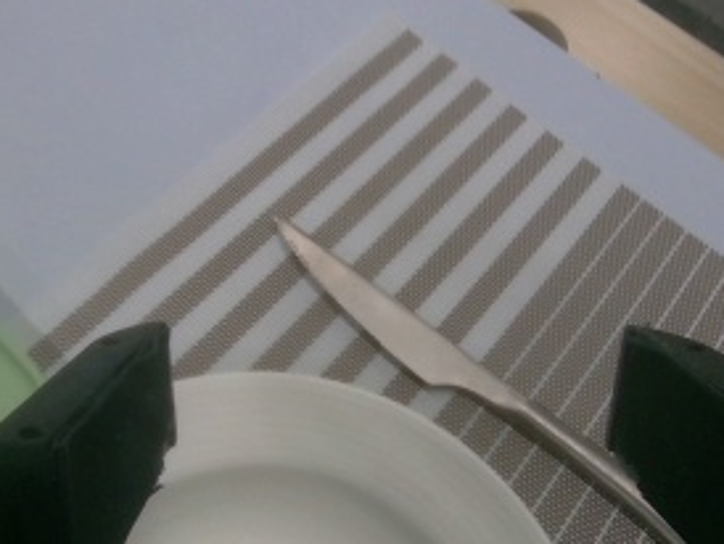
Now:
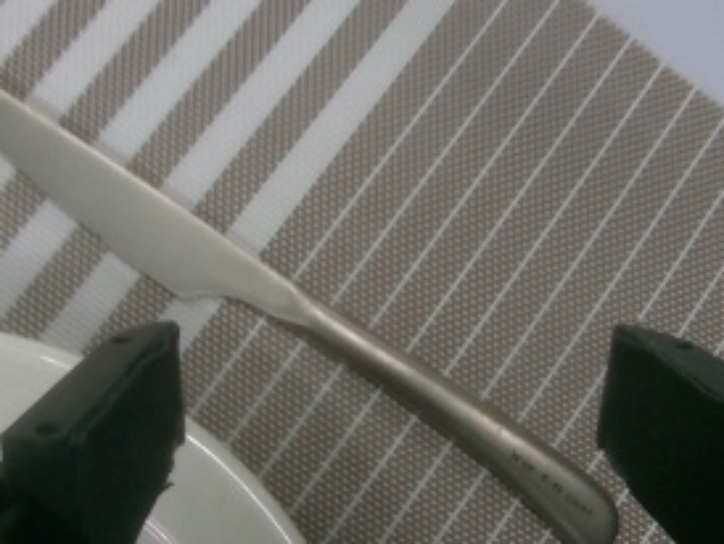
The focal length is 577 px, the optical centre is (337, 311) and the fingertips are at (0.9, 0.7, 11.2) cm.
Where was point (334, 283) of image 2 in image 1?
[528, 388]
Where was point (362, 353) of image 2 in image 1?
[551, 434]
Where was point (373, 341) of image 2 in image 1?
[558, 427]
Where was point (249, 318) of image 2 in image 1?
[472, 406]
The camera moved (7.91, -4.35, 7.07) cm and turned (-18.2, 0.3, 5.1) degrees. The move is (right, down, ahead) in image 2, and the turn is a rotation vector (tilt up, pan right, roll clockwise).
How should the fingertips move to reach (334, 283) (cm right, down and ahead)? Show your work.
Same point in image 1: (528, 388)
Lens distortion: small
Without the rotation = (528, 388) rotated by (18.2, -0.3, -5.1) degrees = (525, 186)
Parallax in x = 525 − 334 = 191 px
Pixels from centre = 525 − 337 = 188 px
Depth = (focal length × move right − pixels from centre × move ahead) / parallax = (577 × 7.91 − 188 × 7.07) / 191 = (4564.07 − 1329.16) / 191 = 3234.91 / 191 = 16.9 cm
Right of the camera = (x − centre x) × depth / focal length = (334 − 337) × 16.9 / 577 = -0.1 cm
Down from the camera = (y − centre y) × depth / focal length = (283 − 311) × 16.9 / 577 = -0.8 cm
From the fingertips = (right, down, depth) − fingertips = (-0.1, -0.8, 16.9) − (0.9, 0.7, 11.2) = (-1.0, -1.5, 5.7) cm
Is that point where the fingertips would close? no
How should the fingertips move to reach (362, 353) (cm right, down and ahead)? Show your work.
Same point in image 1: (551, 434)
Lens distortion: small
Without the rotation = (551, 434) rotated by (18.2, -0.3, -5.1) degrees = (547, 230)
Parallax in x = 547 − 362 = 185 px
Pixels from centre = 547 − 337 = 210 px
Depth = (focal length × move right − pixels from centre × move ahead) / parallax = (577 × 7.91 − 210 × 7.07) / 185 = (4564.07 − 1484.7) / 185 = 3079.37 / 185 = 16.6 cm
Right of the camera = (x − centre x) × depth / focal length = (362 − 337) × 16.6 / 577 = 0.7 cm
Down from the camera = (y − centre y) × depth / focal length = (353 − 311) × 16.6 / 577 = 1.2 cm
From the fingertips = (right, down, depth) − fingertips = (0.7, 1.2, 16.6) − (0.9, 0.7, 11.2) = (-0.2, 0.5, 5.4) cm
Is that point where the fingertips would close? no
